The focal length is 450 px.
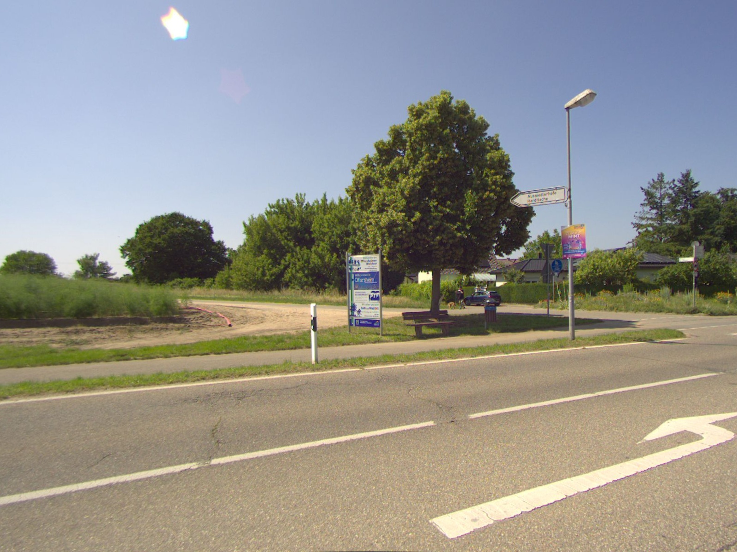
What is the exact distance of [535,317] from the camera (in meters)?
19.9

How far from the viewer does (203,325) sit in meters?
17.4

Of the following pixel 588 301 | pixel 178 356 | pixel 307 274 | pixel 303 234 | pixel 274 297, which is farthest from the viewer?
pixel 303 234

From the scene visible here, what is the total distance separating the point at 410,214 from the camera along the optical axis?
17250 mm

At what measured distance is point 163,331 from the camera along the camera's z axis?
51.7ft

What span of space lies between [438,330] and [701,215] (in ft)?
248

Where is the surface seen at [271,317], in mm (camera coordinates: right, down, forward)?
(-4260, 1778, 20092)

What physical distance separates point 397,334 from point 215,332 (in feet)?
20.0

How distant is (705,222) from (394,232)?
240 ft

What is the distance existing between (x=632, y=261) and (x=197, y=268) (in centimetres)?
6663

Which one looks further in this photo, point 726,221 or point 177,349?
point 726,221

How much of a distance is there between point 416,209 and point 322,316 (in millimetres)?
6512

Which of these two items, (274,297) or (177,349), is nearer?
(177,349)

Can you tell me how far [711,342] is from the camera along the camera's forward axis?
11102 millimetres

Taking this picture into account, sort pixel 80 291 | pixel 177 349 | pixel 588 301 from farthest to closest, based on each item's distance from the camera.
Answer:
pixel 588 301, pixel 80 291, pixel 177 349

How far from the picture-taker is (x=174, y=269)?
7251 cm

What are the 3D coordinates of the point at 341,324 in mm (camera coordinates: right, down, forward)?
(-1023, 1728, 16905)

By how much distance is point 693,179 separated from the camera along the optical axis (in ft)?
234

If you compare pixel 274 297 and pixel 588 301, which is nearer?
pixel 588 301

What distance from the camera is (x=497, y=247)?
21472 mm

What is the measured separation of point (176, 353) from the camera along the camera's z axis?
1126 centimetres

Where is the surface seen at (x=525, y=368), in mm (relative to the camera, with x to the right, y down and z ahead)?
(2642, 1496, 7589)

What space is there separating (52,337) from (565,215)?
15.2m
